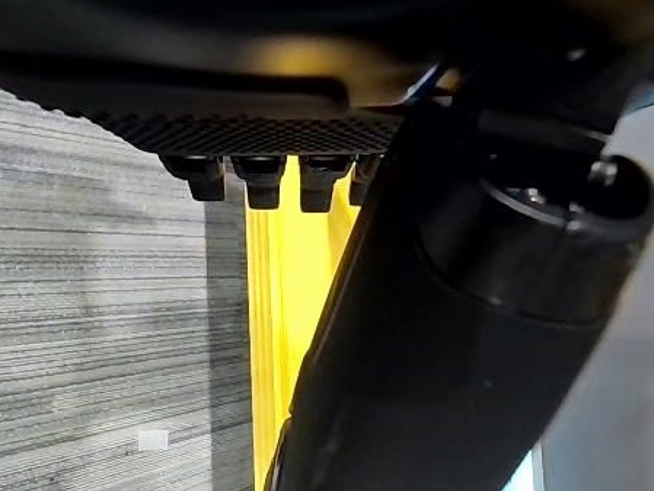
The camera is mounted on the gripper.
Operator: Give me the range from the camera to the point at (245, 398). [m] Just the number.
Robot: 0.678
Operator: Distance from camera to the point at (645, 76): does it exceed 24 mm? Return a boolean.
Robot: true
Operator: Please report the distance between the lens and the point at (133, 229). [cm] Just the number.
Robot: 57.6
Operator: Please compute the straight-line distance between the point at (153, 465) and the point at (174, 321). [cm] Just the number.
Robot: 19.0
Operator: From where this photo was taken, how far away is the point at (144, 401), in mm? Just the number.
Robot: 575
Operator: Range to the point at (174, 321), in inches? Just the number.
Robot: 23.9
